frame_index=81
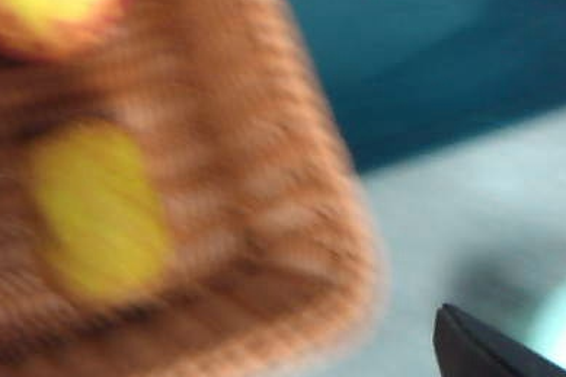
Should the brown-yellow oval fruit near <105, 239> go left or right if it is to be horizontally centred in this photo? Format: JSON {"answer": "right"}
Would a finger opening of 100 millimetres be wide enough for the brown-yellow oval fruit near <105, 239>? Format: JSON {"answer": true}
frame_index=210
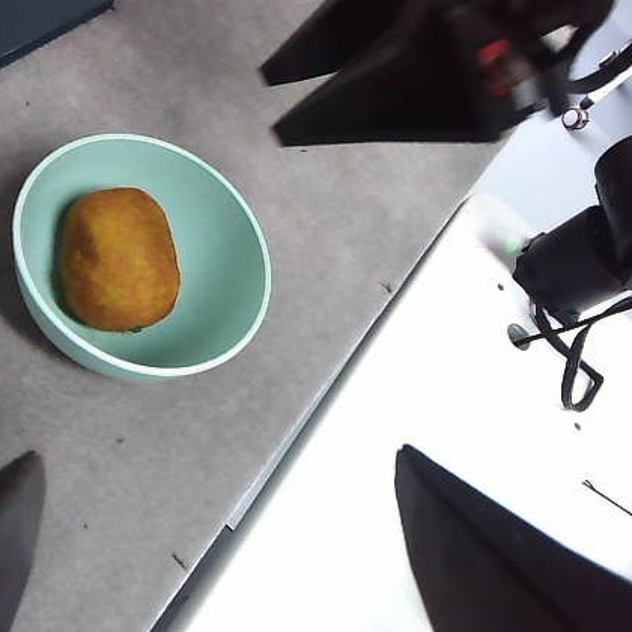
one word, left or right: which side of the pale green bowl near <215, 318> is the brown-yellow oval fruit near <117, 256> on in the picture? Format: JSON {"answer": "left"}
